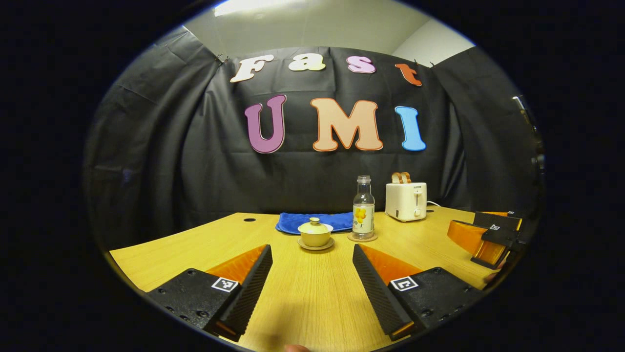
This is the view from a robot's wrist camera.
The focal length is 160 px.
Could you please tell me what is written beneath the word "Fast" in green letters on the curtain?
The letters beneath "Fast" spell "UMI", but they are purple, orange and blue rather than green.

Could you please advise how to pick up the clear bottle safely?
Grip its body gently, keeping it upright.

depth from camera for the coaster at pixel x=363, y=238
38.7 cm

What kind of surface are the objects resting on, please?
A light wooden tabletop.

